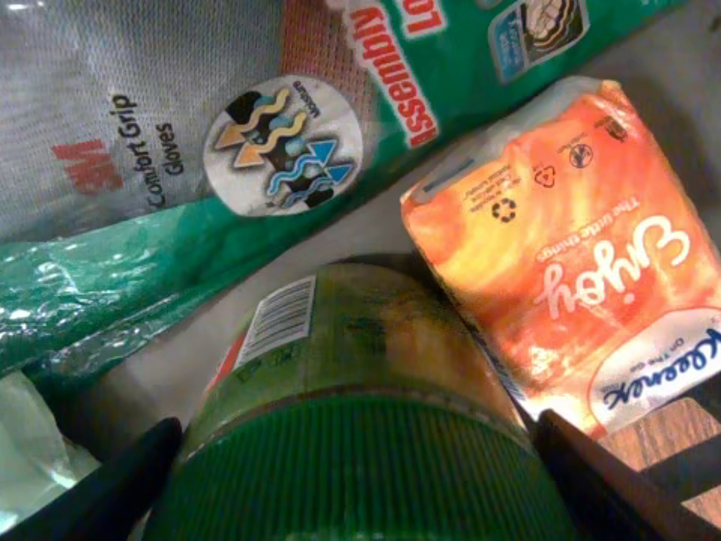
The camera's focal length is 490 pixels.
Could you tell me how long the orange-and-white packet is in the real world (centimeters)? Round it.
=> 7 cm.
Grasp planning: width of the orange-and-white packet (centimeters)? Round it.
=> 5 cm.
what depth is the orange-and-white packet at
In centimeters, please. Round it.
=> 10 cm.
